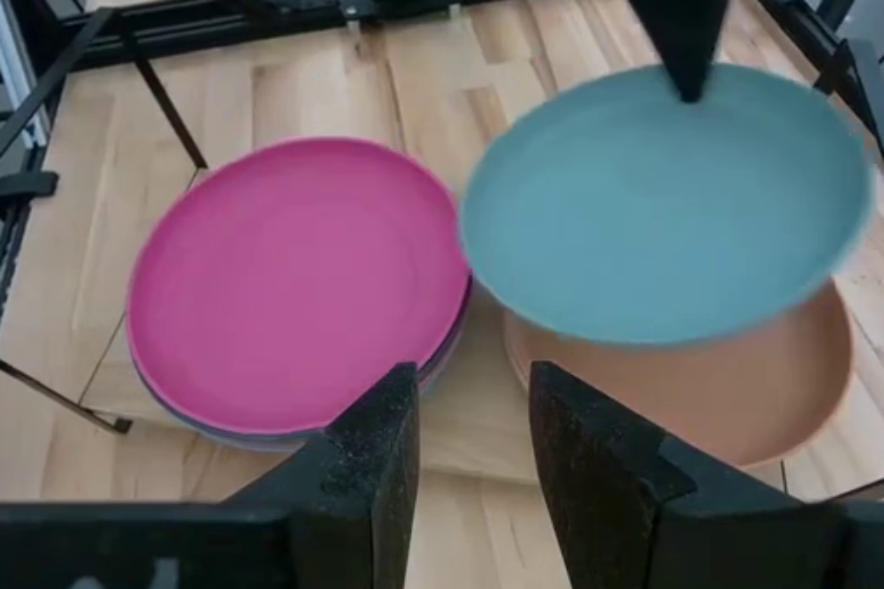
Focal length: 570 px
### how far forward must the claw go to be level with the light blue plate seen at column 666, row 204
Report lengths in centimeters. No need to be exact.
Around 18 centimeters to go.

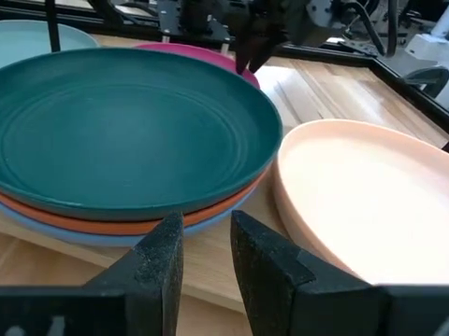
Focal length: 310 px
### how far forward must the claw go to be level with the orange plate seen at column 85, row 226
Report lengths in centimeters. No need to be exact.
Around 2 centimeters to go.

